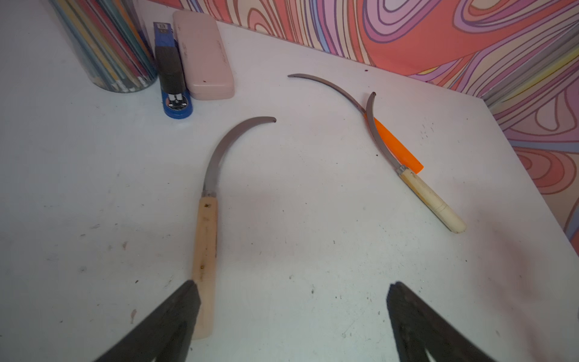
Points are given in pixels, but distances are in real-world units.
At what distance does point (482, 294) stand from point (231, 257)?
38.0 cm

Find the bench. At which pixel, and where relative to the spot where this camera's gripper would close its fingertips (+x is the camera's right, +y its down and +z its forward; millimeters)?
(313, 219), offset (32, 4, 188)

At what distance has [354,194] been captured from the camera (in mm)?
321

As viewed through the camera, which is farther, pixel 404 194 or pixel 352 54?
pixel 352 54

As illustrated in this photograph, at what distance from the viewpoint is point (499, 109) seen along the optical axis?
0.622 metres

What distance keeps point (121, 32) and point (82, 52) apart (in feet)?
0.167

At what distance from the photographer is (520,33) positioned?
484mm

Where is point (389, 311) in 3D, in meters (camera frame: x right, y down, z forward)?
(0.048, 0.060, 0.097)

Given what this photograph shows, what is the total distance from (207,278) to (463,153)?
0.556m

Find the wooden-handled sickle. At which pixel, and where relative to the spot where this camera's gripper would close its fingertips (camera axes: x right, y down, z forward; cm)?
(205,247), offset (-8.9, 1.8, 11.5)

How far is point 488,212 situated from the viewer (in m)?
0.396

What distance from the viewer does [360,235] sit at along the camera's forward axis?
0.293m

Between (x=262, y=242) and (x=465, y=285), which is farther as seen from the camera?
(x=465, y=285)

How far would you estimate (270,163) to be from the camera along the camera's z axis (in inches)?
11.81

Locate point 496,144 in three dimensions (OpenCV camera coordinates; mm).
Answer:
(527, -81, 517)

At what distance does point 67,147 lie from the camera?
232 mm

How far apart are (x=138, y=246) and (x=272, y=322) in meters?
0.160

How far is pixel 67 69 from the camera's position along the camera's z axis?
0.271 metres

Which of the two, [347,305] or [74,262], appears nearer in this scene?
[74,262]
